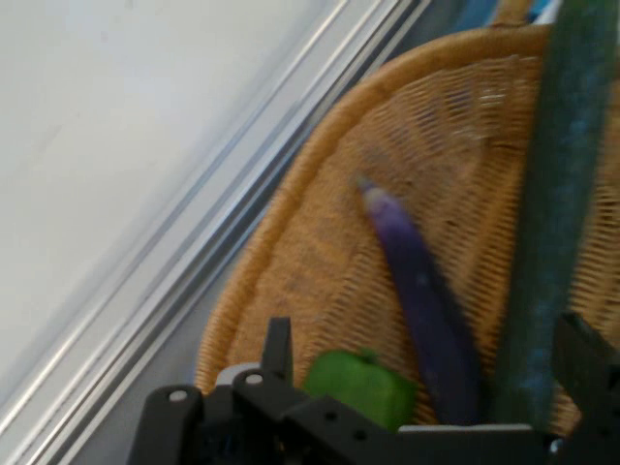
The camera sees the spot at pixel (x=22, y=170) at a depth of 44.3 centimetres.
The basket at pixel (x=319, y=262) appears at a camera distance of 42.2 centimetres.
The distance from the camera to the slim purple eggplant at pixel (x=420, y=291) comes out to 38.3 centimetres.
